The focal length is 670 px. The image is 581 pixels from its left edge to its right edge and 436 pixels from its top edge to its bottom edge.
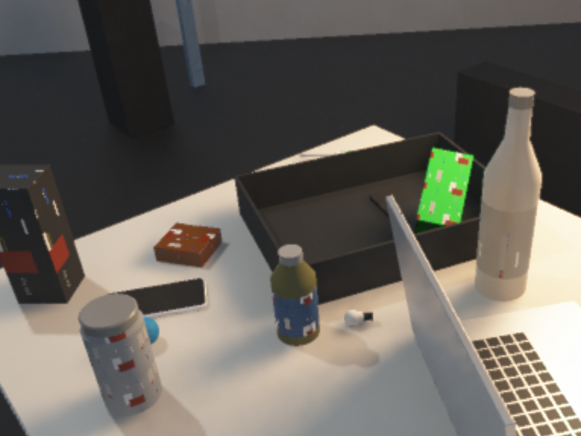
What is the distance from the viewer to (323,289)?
3.140ft

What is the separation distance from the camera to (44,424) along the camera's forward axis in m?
0.826

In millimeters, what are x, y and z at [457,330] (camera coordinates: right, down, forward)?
(146, 99, 569)

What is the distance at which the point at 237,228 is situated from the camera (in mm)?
1165

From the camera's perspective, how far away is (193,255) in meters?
1.066

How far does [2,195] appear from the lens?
0.936m

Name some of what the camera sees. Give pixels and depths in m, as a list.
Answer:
- phone (170,298): 1.001 m
- jar (120,354): 0.768 m
- bottle (508,207): 0.856 m

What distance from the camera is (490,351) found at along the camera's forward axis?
32.88 inches

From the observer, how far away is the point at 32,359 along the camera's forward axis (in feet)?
3.047

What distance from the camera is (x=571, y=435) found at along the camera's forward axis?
709 mm
